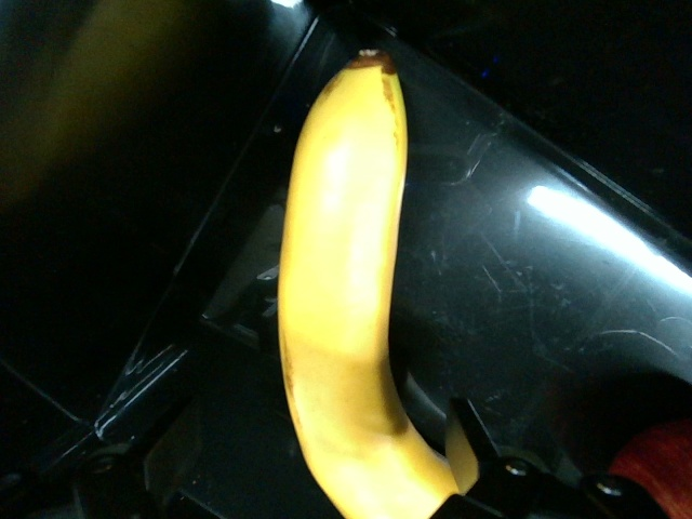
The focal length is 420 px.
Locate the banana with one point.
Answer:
(341, 271)

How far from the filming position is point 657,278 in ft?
0.498

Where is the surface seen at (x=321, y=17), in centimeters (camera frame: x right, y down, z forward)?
(-1.0, -8.6, 14.6)

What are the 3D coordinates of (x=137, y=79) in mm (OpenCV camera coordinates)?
(-66, -58, 130)

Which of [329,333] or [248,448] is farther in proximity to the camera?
[248,448]

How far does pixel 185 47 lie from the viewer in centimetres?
13.2

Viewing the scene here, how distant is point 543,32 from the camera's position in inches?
5.02

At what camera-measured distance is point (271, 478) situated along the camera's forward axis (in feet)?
0.638

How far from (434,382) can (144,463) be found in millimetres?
109

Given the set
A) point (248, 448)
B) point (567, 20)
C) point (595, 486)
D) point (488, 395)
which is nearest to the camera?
point (595, 486)

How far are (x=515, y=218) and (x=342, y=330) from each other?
0.078 metres

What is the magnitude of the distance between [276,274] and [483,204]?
0.278 ft

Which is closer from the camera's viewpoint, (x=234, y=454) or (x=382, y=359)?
(x=382, y=359)

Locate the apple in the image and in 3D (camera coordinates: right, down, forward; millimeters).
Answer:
[654, 476], at (101, 71, 138)

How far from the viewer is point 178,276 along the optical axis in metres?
0.176

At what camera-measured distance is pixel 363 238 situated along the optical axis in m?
0.121

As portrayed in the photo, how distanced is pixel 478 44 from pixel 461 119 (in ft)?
0.078

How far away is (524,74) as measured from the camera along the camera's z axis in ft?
0.449

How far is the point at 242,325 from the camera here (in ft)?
0.583
